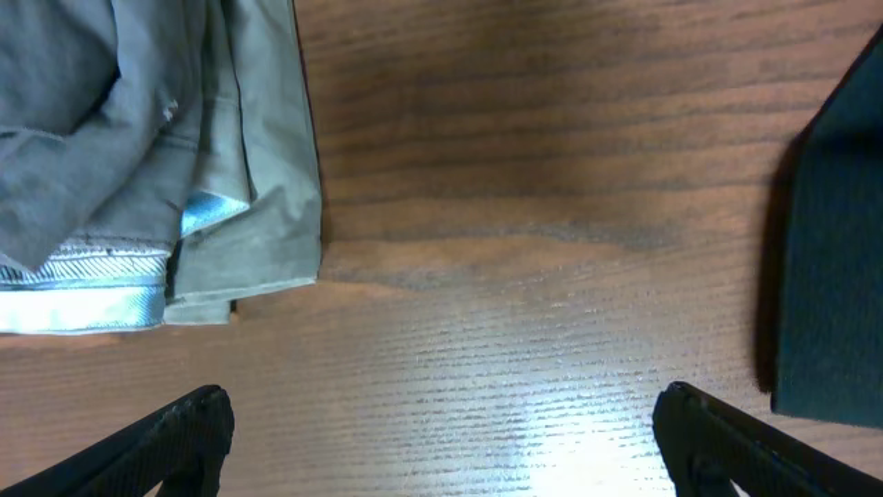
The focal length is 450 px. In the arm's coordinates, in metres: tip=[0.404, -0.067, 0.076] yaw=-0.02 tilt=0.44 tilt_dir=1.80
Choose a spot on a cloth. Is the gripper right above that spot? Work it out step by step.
Cloth: at (829, 384)
Going straight down, the gripper lands at: (467, 326)
Offset right in the picture: about 0.131 m
Offset up in the picture: about -0.015 m
Picture right, in the arm's axes = (cos(yaw), sin(yaw)) = (cos(-0.02), sin(-0.02)) = (1.000, -0.020)
Picture up, in the arm's axes = (-sin(yaw), cos(yaw)) = (0.020, 1.000)
Move = offset right * picture right + offset up * picture up = 0.131 * (1.000, -0.020) + (-0.015) * (0.020, 1.000) = (0.131, -0.018) m
Target = tip + move = (0.404, -0.067) + (0.131, -0.018) = (0.535, -0.085) m
Length of the move = sqrt(0.131^2 + (-0.018)^2) = 0.132 m
Lined up (within 0.02 m)? 0.132 >= 0.02, so no
